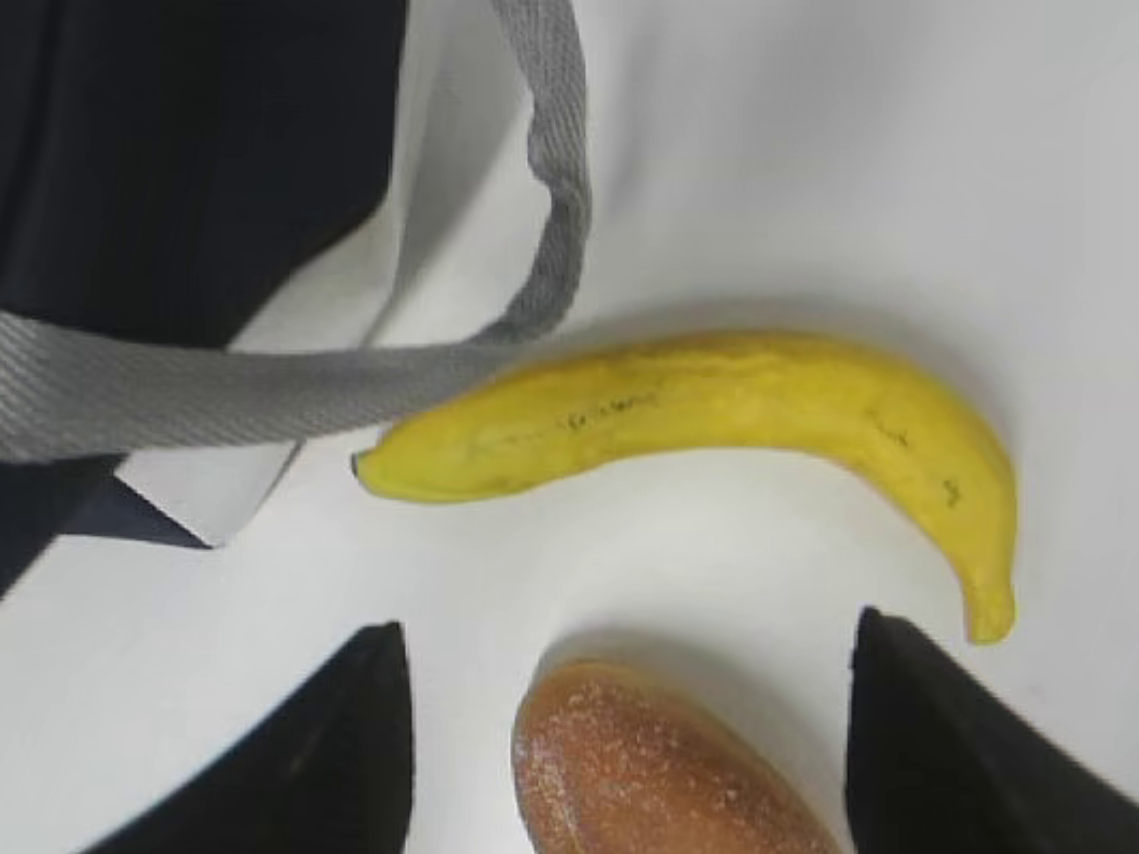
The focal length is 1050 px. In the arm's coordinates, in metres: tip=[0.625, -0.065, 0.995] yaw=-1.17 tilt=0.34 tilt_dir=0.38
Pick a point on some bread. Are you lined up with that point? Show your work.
Bread: pixel (687, 846)
Spot straight below the gripper: (608, 501)
Gap right in the picture ≈ 0.019 m
Gap up in the picture ≈ -0.079 m
Picture right, in the arm's axes = (cos(yaw), sin(yaw)) = (cos(-1.17), sin(-1.17)) = (0.390, -0.921)
Picture up, in the arm's axes = (-sin(yaw), cos(yaw)) = (0.921, 0.390)
Move = gap right × picture right + gap up × picture up = 0.019 × (0.390, -0.921) + (-0.079) × (0.921, 0.390) = (-0.065, -0.048) m
Target = tip + move = (0.625, -0.065) + (-0.065, -0.048) = (0.560, -0.113) m
Distance to move = √((-0.065)² + (-0.048)²) = 0.081 m
Lined up (within 0.02 m)? 0.081 ≥ 0.02, so no
